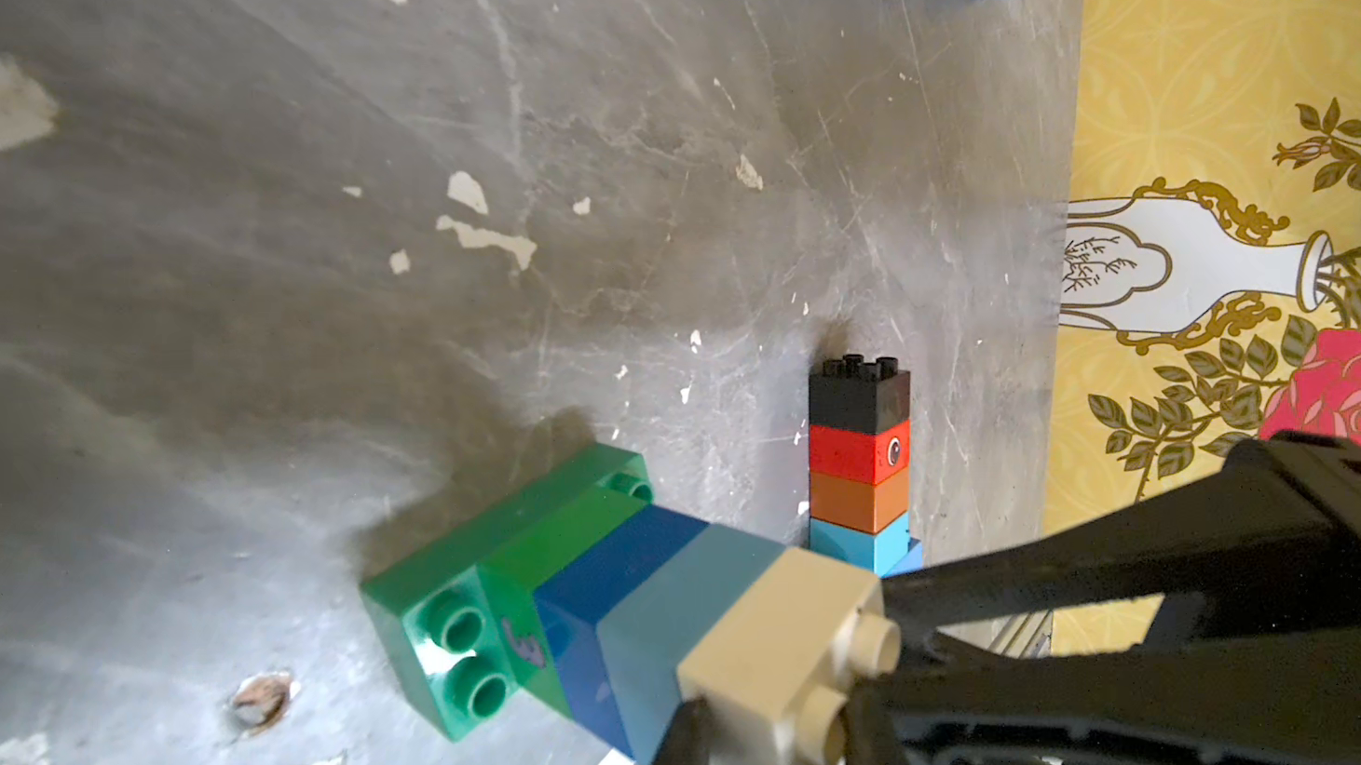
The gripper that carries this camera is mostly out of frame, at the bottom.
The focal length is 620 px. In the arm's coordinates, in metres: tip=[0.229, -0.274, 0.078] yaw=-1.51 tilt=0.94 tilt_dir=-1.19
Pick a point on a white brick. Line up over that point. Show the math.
White brick: at (764, 639)
Going straight down, the gripper lands at: (762, 731)
Gap right in the picture ~ 0.006 m
Gap up in the picture ~ 0.010 m
Picture right, in the arm's axes = (cos(yaw), sin(yaw)) = (cos(-1.51), sin(-1.51)) = (0.061, -0.998)
Picture up, in the arm's axes = (-sin(yaw), cos(yaw)) = (0.998, 0.061)
Move = gap right * picture right + gap up * picture up = 0.006 * (0.061, -0.998) + 0.010 * (0.998, 0.061) = (0.010, -0.005) m
Goal = tip + move = (0.229, -0.274) + (0.010, -0.005) = (0.239, -0.279) m
Distance to move = sqrt(0.010**2 + (-0.005)**2) = 0.011 m
Lined up already (within 0.02 m)? 0.011 < 0.02, so yes
